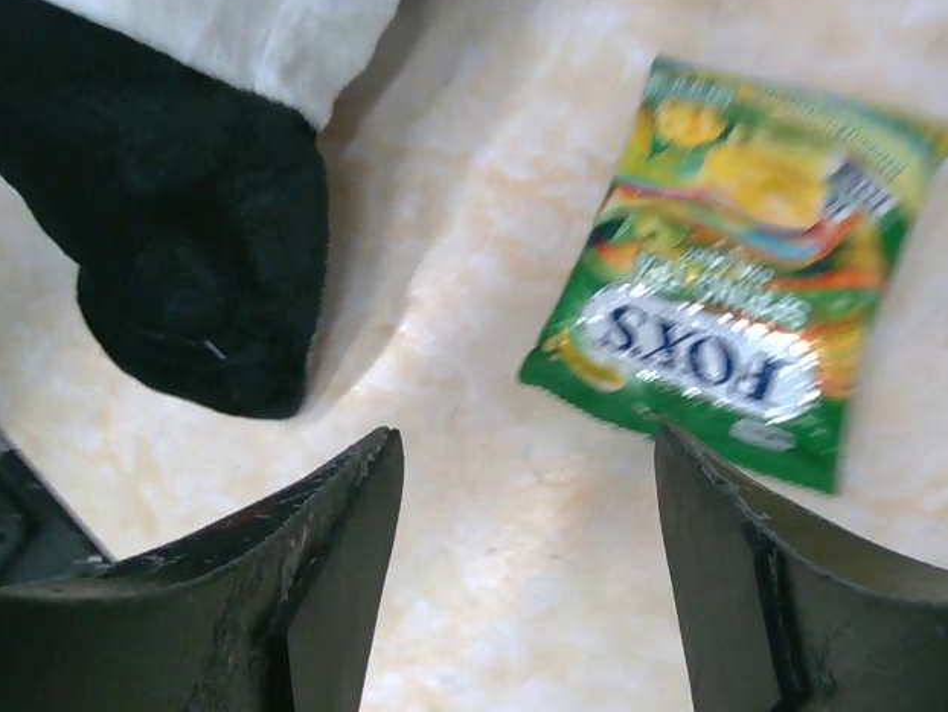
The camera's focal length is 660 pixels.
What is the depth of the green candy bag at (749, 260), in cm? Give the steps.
Actual size ~ 12.0 cm
Endpoints: (601, 207), (877, 307)
Size in the image = sqrt((877 - 601)**2 + (307 - 207)**2) = 294 px
Distance from the camera = focal length * actual size / size in the image = 660 * 12.0 / 294 = 26.9 cm
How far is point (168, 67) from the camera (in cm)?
22.5
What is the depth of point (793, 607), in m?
0.072
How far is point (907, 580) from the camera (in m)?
0.069
